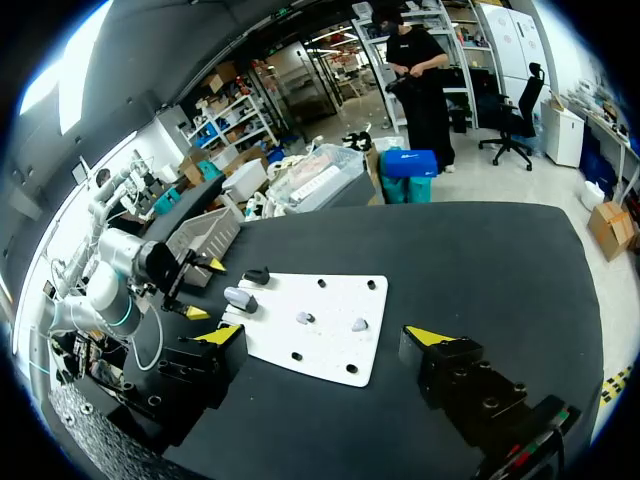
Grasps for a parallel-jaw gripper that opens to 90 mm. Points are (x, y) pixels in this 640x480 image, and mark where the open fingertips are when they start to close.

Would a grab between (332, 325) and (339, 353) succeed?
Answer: No

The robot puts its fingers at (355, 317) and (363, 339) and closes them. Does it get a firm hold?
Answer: Yes

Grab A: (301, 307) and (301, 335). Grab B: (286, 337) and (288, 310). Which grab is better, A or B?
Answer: A

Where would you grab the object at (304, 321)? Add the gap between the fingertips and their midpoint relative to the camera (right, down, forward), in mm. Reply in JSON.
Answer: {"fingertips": [[306, 310], [307, 330]], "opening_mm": 33, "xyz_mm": [-25, 100, 295]}

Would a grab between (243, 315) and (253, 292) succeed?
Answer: Yes

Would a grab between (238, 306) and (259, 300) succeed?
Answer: No

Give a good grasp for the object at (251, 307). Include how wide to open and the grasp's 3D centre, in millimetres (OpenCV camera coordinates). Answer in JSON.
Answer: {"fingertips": [[238, 314], [249, 291]], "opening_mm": 48, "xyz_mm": [-140, 90, 343]}

